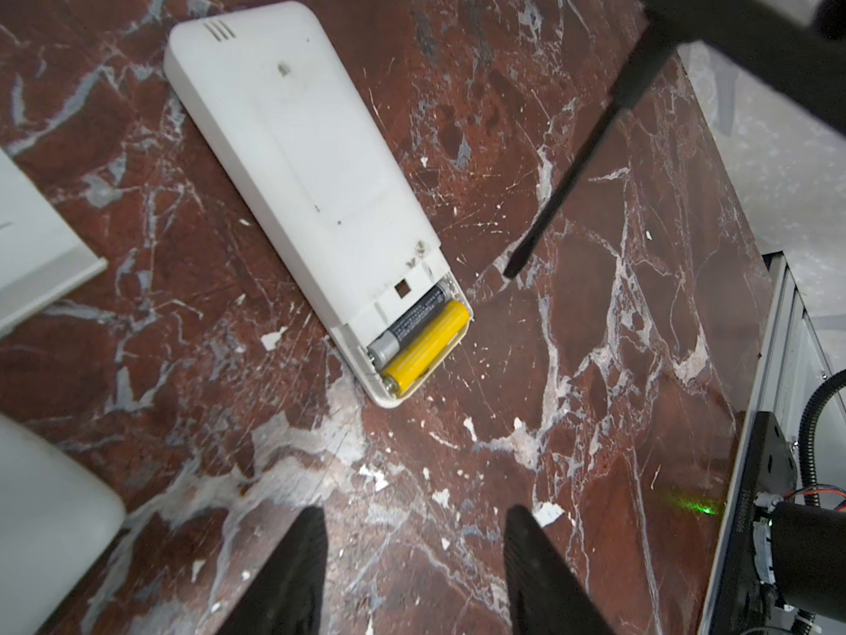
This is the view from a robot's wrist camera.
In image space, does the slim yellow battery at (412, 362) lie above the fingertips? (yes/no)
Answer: yes
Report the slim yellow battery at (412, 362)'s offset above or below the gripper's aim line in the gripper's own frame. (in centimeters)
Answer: up by 0.2 centimeters
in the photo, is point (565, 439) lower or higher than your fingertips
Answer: higher
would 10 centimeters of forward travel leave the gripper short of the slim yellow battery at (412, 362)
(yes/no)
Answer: no
